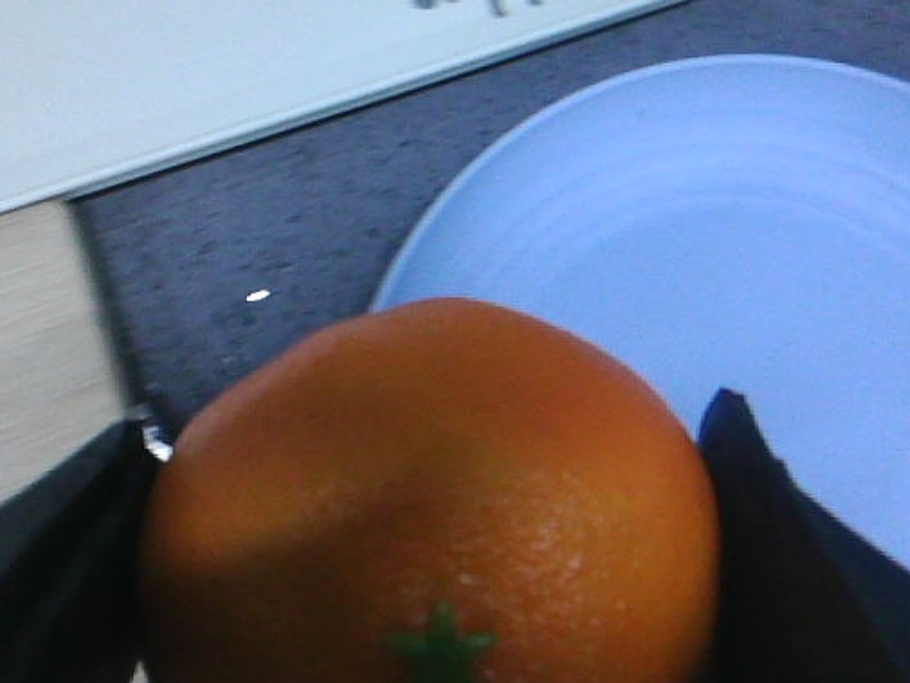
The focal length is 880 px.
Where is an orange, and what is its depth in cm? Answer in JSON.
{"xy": [433, 537], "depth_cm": 8.5}
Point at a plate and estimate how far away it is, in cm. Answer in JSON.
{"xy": [790, 231], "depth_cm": 25.7}
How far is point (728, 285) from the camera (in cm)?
25.1
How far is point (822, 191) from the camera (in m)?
0.259
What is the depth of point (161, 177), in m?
0.253
